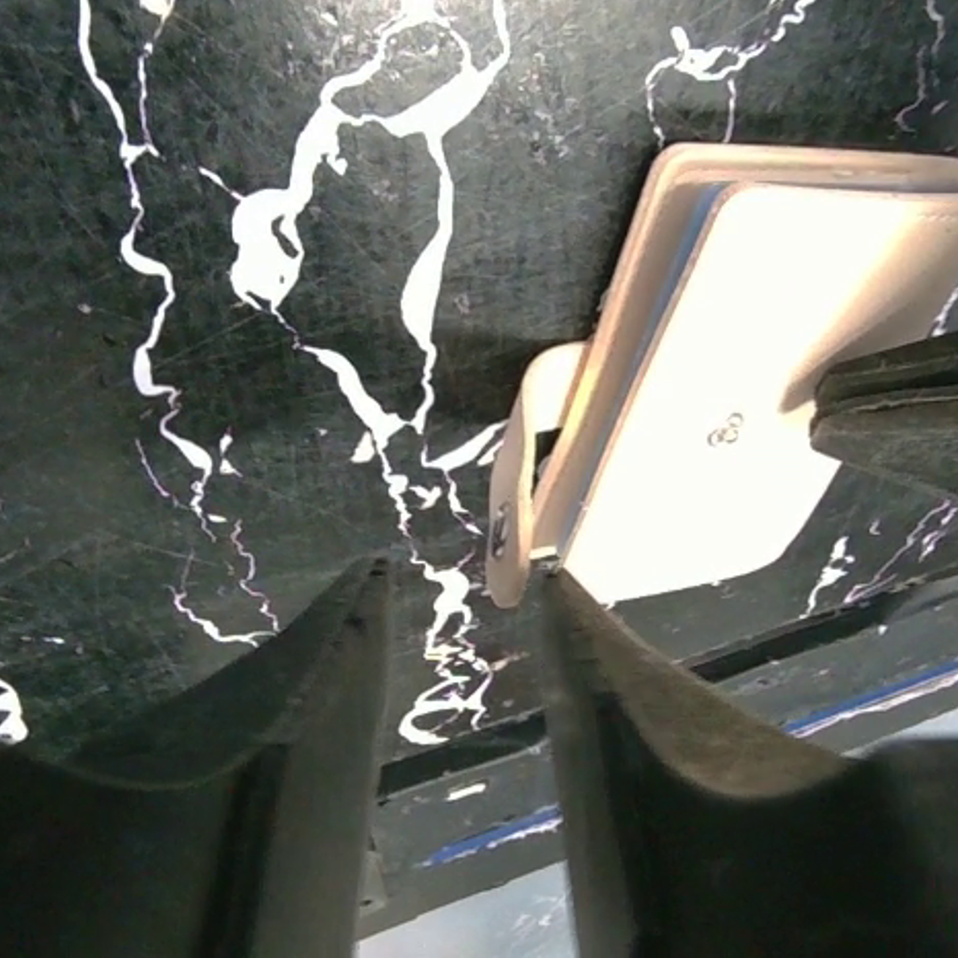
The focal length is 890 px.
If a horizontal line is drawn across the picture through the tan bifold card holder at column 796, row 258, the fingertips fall below it.
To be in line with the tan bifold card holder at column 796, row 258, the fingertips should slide 0.057 m to the right.
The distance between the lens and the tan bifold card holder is 0.150 m.
